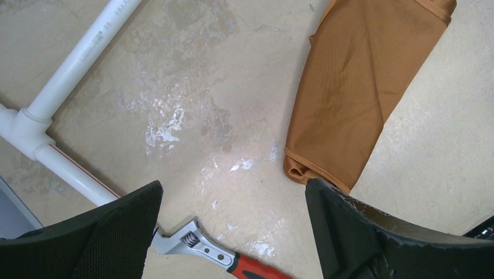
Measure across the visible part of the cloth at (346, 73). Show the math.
Physical size ~ 12.8 cm
Endpoints: (309, 52), (397, 103)
Apparent size = sqrt((397 - 309)**2 + (103 - 52)**2) = 102 px
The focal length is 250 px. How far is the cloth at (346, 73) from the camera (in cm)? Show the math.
Distance from the camera = focal length * physical size / apparent size = 250 * 12.8 / 102 = 31.4 cm
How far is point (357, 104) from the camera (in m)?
0.307
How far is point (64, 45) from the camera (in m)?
0.326
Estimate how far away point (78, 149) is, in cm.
34.0
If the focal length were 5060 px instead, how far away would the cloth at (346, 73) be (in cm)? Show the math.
Distance from the camera = focal length * physical size / apparent size = 5060 * 12.8 / 102 = 635.0 cm
